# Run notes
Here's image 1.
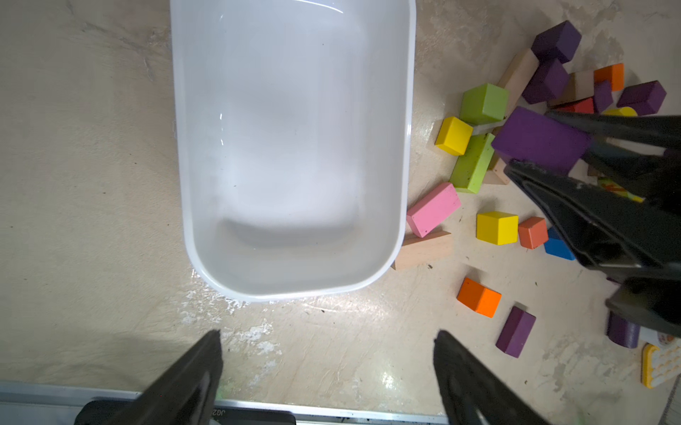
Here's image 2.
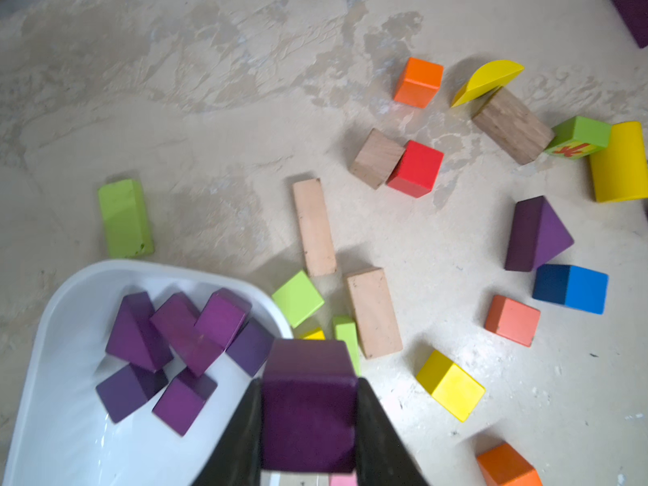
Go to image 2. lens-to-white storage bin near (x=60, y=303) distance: 16.0 centimeters
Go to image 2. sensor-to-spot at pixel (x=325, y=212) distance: 22.0 centimeters
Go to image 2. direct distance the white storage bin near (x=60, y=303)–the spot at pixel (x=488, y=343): 31.4 centimeters
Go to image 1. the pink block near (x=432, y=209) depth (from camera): 25.8 centimeters
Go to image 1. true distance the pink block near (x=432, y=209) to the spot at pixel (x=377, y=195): 7.5 centimeters
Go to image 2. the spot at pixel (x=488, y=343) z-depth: 23.8 centimeters
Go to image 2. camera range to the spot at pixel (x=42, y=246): 22.1 centimeters
